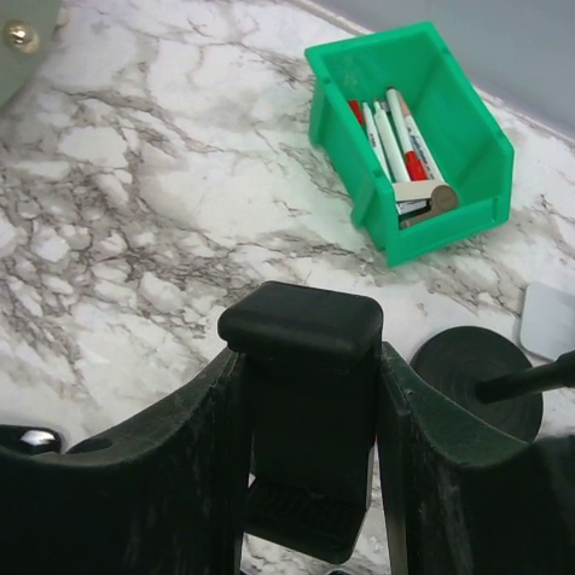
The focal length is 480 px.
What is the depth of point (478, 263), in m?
0.423
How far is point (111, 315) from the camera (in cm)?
35.4
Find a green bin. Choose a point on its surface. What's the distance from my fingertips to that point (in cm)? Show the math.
Where the fingertips would meet: pixel (313, 355), depth ≈ 14.9 cm
Green bin: pixel (410, 59), depth ≈ 41.6 cm
Forward = object depth - fingertip depth = 41.6 - 14.9 = 26.7 cm
Right of the fingertips ≈ 7.5 cm
Down from the fingertips ≈ -22.6 cm
Straight-line distance = √(forward² + right² + down²) = √(26.7² + 7.5² + (-22.6)²) = 35.8 cm
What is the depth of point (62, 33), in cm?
43.2
